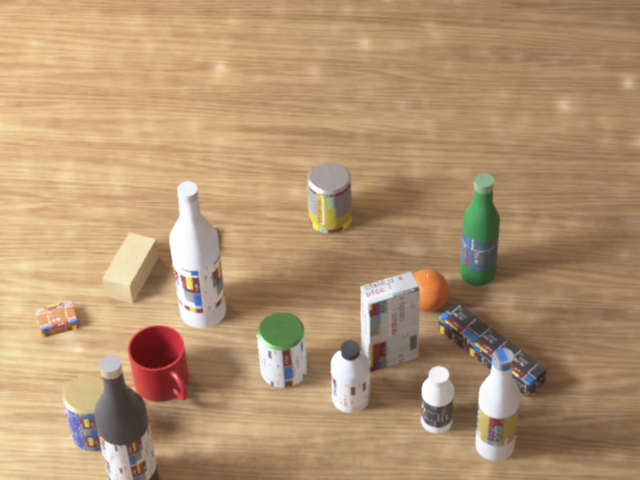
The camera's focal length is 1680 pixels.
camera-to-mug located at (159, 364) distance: 2.72 m
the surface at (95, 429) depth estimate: 2.57 m
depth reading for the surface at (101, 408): 2.41 m
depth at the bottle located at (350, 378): 2.58 m
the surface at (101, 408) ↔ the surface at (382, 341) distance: 0.48 m
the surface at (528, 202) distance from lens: 2.93 m
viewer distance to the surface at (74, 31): 3.25 m
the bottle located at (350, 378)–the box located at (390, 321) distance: 0.11 m
